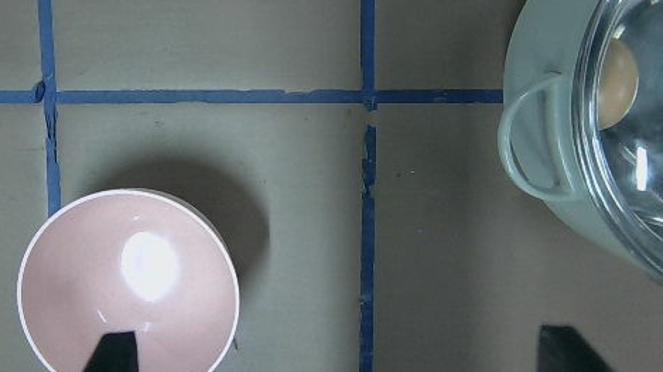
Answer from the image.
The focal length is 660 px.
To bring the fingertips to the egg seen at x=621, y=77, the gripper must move 20 cm right, 5 cm up and 26 cm forward.
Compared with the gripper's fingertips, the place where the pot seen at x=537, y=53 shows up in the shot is higher.
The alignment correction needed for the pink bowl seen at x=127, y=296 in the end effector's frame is 13 cm left and 12 cm down.
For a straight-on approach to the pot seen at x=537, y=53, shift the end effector 14 cm right and 7 cm up.
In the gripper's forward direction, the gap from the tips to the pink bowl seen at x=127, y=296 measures 33 cm.
